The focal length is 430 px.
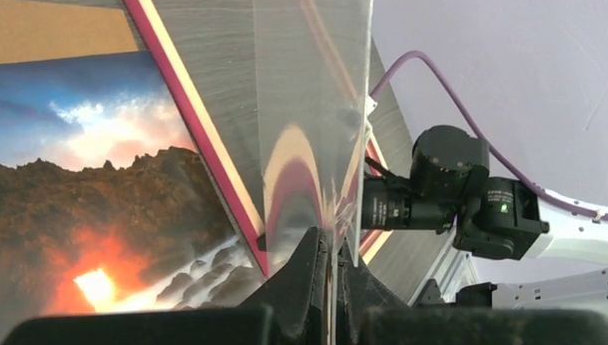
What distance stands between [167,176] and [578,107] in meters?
0.728

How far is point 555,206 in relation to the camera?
424 millimetres

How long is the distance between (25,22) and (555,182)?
85.6 cm

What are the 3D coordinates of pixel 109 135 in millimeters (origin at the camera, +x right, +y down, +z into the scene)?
(-168, -32, 392)

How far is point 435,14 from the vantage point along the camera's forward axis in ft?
2.762

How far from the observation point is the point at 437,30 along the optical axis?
0.848m

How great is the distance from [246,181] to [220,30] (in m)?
0.192

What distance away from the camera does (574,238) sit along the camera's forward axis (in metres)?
0.403

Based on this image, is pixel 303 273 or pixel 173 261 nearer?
pixel 303 273

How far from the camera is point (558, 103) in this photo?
77.0cm

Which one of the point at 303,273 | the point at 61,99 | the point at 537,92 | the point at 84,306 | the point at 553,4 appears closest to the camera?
the point at 303,273

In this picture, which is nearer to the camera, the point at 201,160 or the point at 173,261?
the point at 173,261

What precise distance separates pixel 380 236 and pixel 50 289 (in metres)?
0.474

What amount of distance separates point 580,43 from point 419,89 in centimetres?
30.2

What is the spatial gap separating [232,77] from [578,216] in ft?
1.369

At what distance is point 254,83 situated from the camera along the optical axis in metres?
0.561

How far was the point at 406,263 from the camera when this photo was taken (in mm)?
739

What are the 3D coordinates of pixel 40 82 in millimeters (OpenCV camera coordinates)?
(-207, -71, 361)

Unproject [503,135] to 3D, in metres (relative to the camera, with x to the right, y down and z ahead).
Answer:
(0.403, -0.075, 0.838)

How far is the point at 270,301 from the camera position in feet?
0.279

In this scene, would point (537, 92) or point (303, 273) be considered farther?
point (537, 92)

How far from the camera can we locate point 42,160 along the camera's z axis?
34.5 cm

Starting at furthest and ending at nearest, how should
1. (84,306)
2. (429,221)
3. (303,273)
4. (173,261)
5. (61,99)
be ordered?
(429,221)
(173,261)
(61,99)
(84,306)
(303,273)
